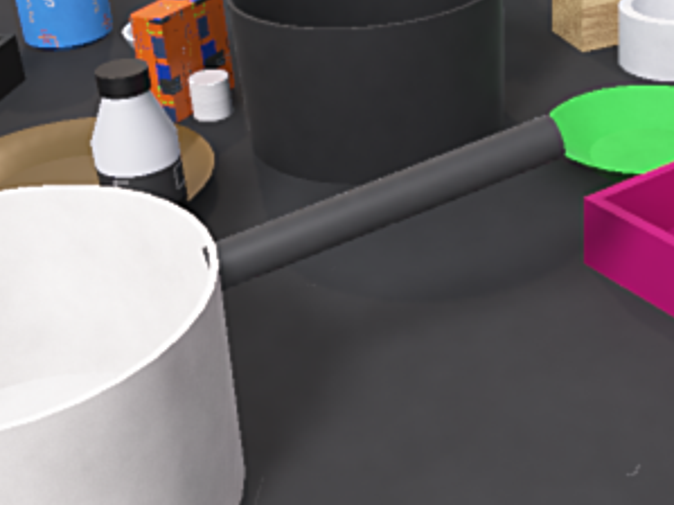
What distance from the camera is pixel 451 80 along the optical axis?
31.52 inches

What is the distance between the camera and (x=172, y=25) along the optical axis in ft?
3.003

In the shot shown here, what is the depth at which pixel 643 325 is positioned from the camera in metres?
0.650

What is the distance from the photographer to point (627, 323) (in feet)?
2.143

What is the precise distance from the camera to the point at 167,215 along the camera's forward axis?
578mm

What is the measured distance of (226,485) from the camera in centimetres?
54.0
